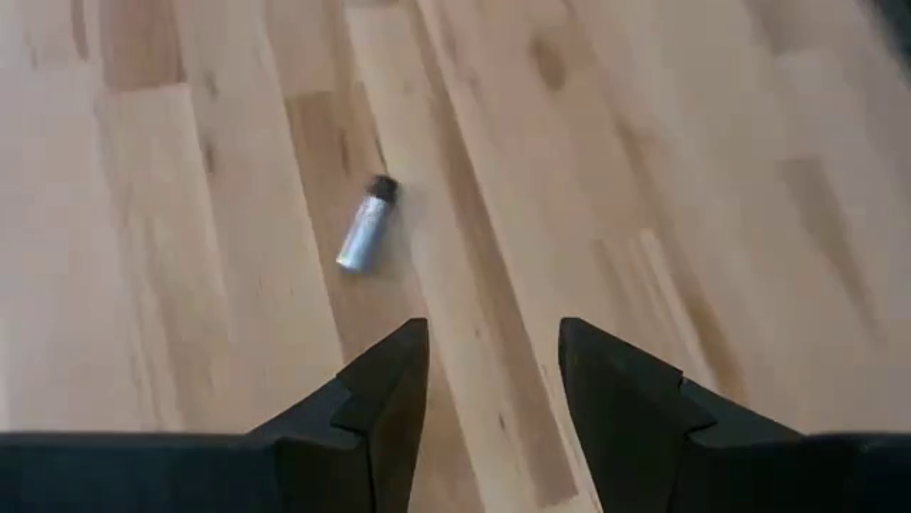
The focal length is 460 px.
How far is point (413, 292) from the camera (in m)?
0.227
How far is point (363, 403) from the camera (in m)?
0.065
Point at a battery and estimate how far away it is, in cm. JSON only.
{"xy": [367, 227], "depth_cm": 22.6}
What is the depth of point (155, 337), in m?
0.204
